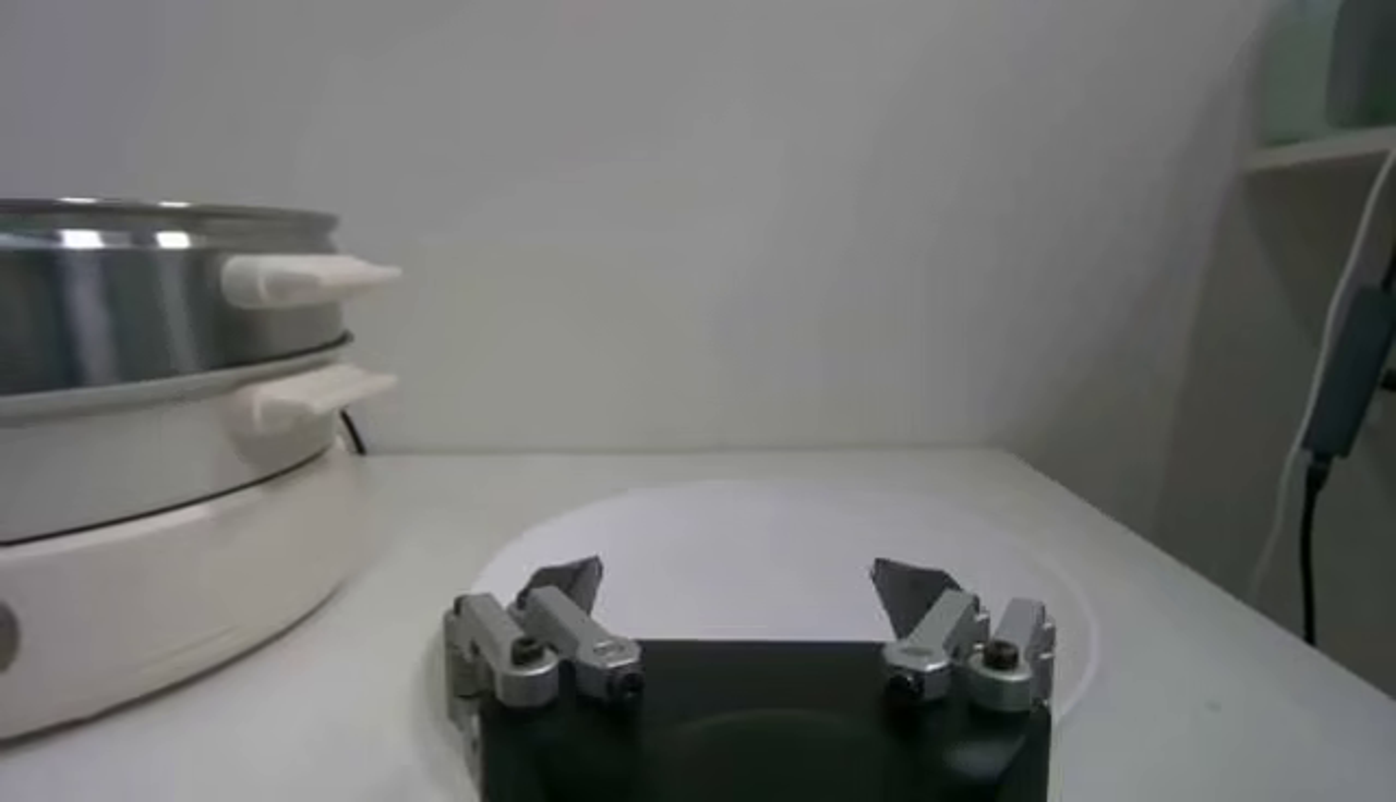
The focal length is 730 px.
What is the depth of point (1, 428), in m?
0.269
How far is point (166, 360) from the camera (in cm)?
30.0
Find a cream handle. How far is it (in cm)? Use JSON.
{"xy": [269, 280], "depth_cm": 32.0}
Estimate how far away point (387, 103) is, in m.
0.650
